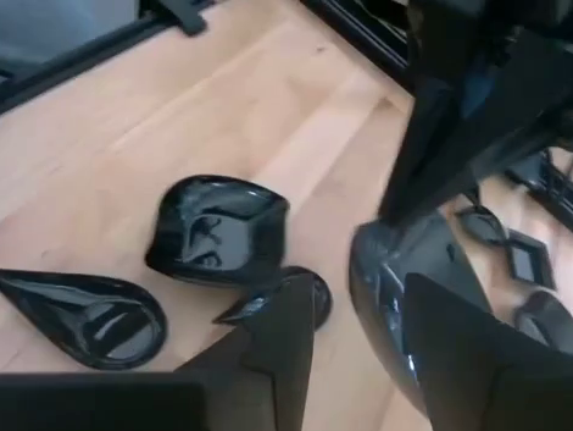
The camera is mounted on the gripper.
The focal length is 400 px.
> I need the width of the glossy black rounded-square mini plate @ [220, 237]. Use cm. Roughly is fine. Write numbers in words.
nine centimetres
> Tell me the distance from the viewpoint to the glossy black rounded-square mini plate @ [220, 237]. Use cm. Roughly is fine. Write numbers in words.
twenty-six centimetres
